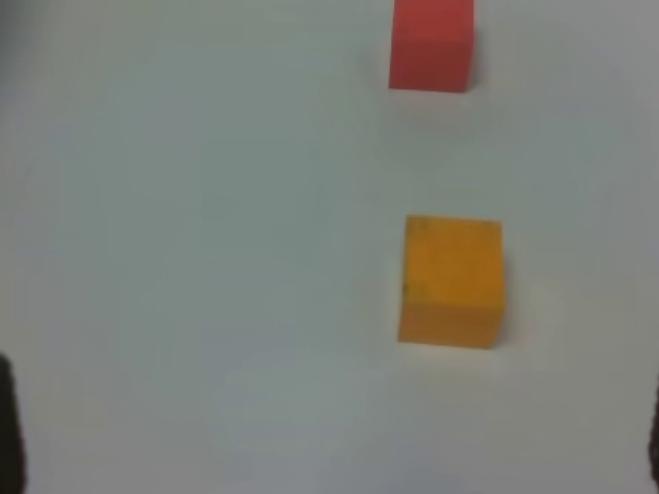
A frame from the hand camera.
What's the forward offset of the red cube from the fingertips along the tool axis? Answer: 32.7cm.
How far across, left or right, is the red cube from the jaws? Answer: Right by 7.2cm.
